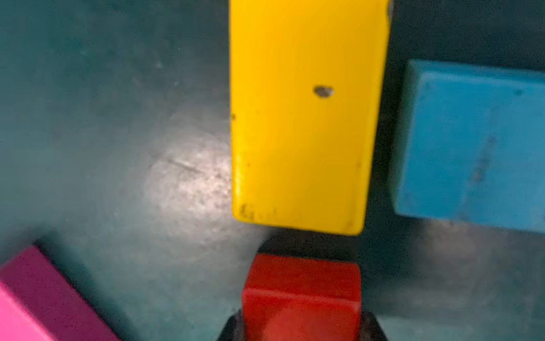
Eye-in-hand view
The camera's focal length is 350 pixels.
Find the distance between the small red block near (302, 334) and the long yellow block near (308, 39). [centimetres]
6.7 centimetres
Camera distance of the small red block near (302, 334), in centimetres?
9.1 centimetres
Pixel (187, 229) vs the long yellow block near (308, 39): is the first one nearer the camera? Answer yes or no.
no
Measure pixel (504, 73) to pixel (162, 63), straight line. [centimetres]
7.7 centimetres
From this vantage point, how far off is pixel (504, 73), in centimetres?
6.7 centimetres
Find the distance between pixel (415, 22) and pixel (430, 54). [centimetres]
0.8 centimetres
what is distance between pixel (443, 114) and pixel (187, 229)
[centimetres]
7.4 centimetres
